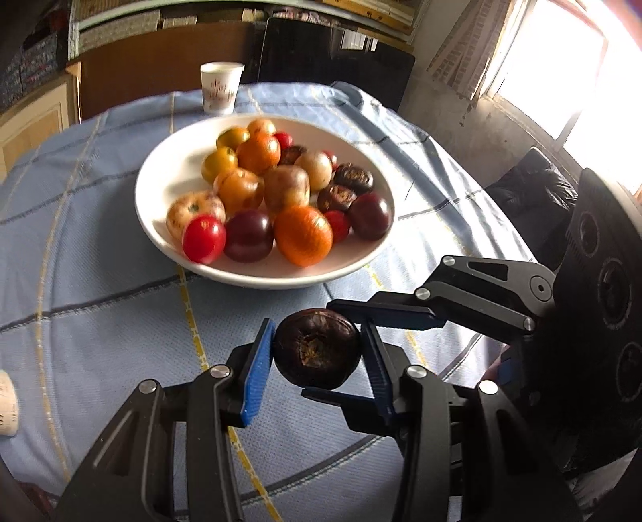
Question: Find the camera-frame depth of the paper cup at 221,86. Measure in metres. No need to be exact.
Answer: about 0.28 m

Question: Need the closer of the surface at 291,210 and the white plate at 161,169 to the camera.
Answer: the surface at 291,210

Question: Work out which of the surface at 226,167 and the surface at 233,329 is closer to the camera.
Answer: the surface at 233,329

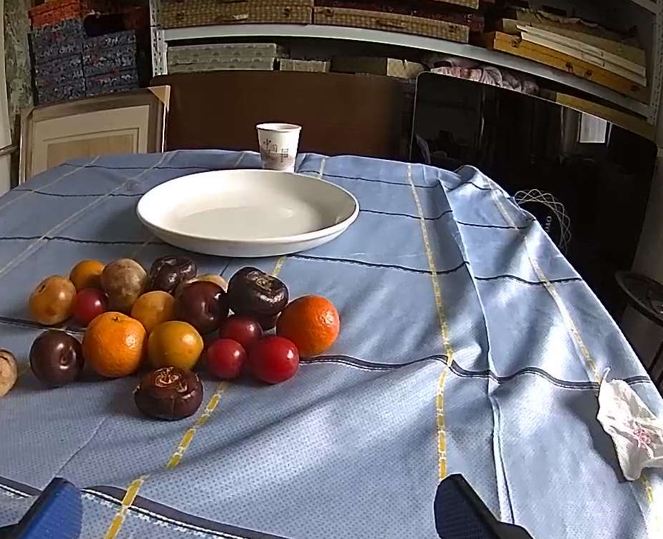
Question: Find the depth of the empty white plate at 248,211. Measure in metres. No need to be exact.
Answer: about 0.55 m

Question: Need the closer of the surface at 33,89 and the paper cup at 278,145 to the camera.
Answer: the paper cup at 278,145

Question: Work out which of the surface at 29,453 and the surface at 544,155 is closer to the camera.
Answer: the surface at 29,453

